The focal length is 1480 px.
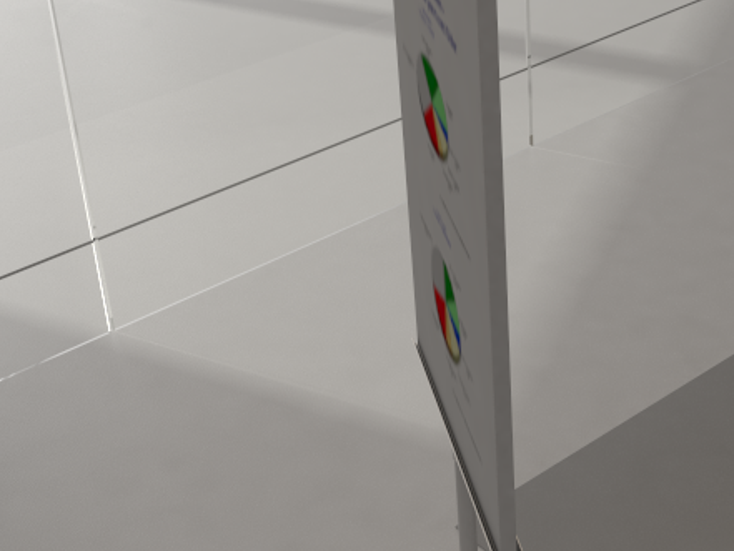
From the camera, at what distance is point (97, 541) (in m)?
4.17

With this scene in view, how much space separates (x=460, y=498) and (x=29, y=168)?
228cm

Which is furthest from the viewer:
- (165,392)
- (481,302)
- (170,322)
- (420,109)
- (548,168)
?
(548,168)

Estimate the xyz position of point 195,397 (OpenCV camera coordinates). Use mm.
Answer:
(-523, 371, 4686)

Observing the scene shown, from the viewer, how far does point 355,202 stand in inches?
215

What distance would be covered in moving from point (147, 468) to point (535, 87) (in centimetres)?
230

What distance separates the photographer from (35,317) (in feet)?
15.8

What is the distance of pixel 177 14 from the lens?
469 centimetres

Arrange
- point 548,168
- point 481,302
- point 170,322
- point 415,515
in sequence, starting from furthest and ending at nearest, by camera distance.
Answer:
point 548,168 → point 170,322 → point 415,515 → point 481,302

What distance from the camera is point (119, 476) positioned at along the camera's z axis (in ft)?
14.4

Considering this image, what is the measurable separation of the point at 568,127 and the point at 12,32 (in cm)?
247

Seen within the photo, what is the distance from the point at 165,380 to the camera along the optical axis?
4.78 metres

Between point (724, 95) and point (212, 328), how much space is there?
2.55 m

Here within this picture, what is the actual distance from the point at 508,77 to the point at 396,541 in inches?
88.8

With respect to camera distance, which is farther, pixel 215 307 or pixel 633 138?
pixel 633 138

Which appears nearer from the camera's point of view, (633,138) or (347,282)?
(347,282)

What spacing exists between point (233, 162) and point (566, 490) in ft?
5.48

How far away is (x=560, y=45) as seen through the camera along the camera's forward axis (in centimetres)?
579

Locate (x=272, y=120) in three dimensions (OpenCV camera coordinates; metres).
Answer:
(-0.32, -0.53, 5.08)

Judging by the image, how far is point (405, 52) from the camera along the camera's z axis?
2592 mm

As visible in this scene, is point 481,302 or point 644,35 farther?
point 644,35

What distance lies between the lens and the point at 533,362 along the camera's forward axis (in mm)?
4685

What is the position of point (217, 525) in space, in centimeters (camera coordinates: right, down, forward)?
(-40, 68, 418)
